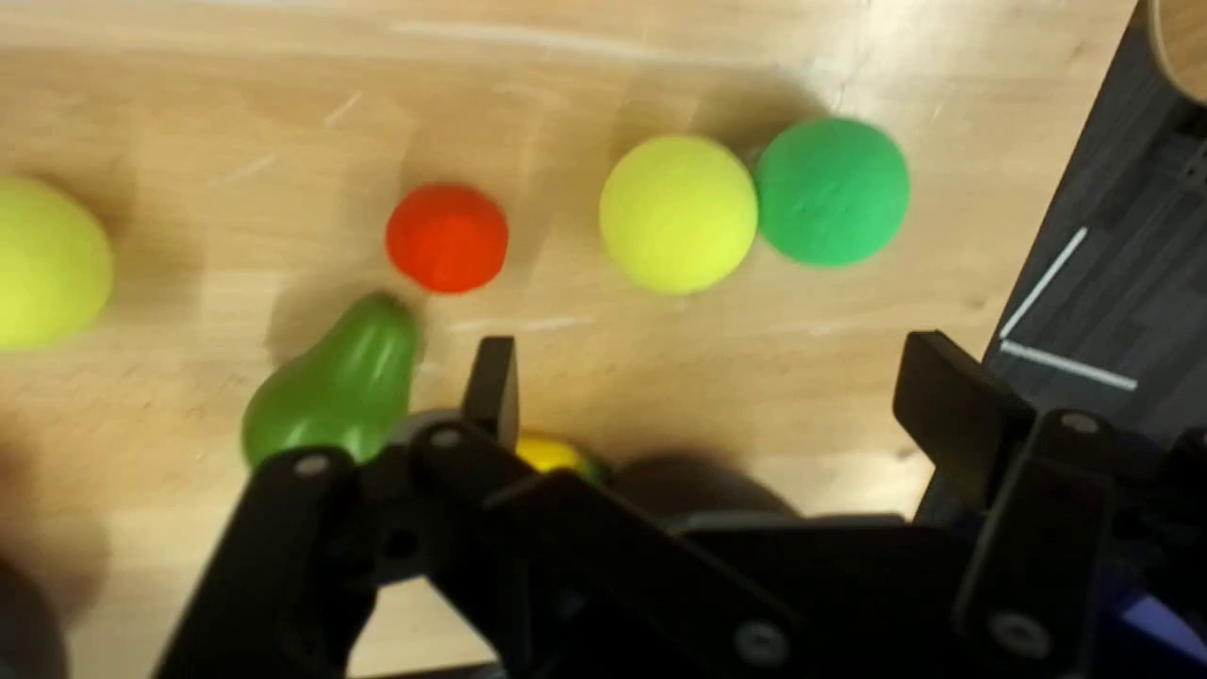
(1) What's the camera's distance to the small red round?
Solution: About 25.3 cm.
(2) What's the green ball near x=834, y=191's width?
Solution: About 5.7 cm.
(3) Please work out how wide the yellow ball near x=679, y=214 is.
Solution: About 6.1 cm.
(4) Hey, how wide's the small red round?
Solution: About 4.7 cm.
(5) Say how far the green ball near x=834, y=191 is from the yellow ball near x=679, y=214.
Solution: About 5.8 cm.
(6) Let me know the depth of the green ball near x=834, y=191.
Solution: About 25.7 cm.
